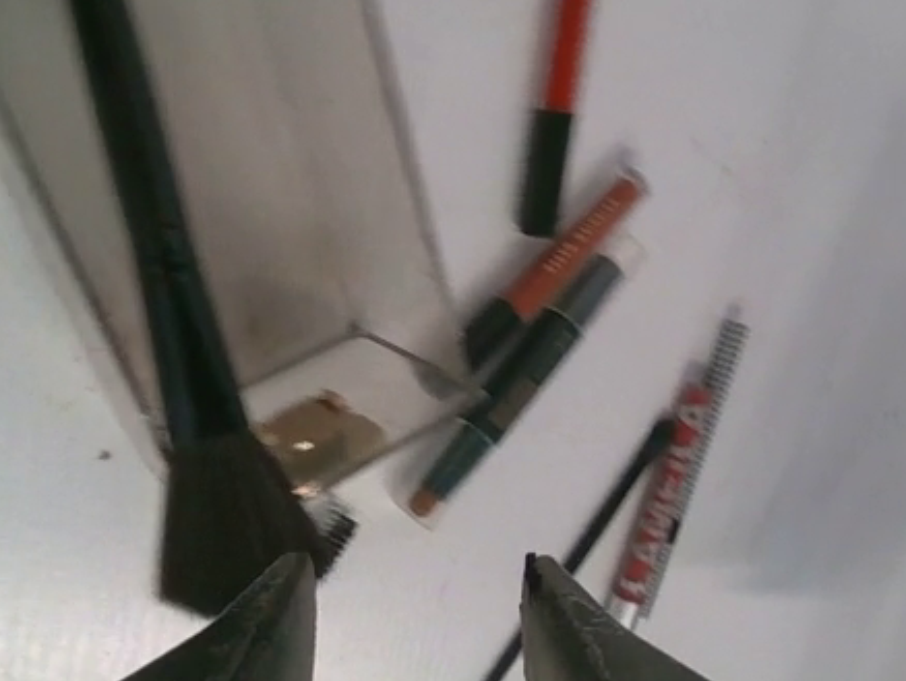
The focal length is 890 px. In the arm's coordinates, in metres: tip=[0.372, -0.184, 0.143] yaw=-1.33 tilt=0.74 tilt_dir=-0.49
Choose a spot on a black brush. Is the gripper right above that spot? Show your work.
Black brush: at (236, 514)
Going straight down, the gripper lands at: (290, 474)
Gap right in the picture ≈ -0.014 m
Gap up in the picture ≈ -0.006 m
Picture right, in the arm's axes = (cos(yaw), sin(yaw)) = (cos(-1.33), sin(-1.33)) = (0.238, -0.971)
Picture up, in the arm's axes = (-sin(yaw), cos(yaw)) = (0.971, 0.238)
Move = gap right * picture right + gap up * picture up = -0.014 * (0.238, -0.971) + (-0.006) * (0.971, 0.238) = (-0.009, 0.012) m
Goal = tip + move = (0.372, -0.184) + (-0.009, 0.012) = (0.363, -0.172) m
Length of the move = sqrt((-0.009)^2 + 0.012^2) = 0.015 m
Lined up (within 0.02 m)? 0.015 < 0.02, so yes
